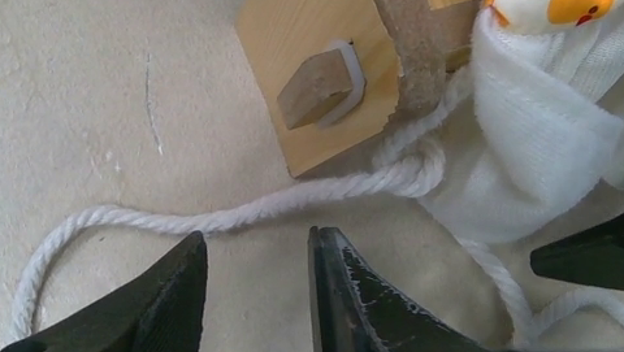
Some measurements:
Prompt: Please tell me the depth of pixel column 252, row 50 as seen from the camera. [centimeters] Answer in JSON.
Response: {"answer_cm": 19.4}

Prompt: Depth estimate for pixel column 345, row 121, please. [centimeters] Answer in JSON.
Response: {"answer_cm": 13.2}

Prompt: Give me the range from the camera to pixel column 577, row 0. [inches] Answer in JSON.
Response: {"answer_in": 3.9}

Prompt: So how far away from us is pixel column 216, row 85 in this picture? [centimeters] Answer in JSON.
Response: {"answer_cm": 19.9}

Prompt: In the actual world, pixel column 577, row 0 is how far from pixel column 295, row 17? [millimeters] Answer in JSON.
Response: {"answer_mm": 69}

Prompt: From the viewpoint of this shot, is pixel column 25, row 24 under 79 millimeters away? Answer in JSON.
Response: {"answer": false}

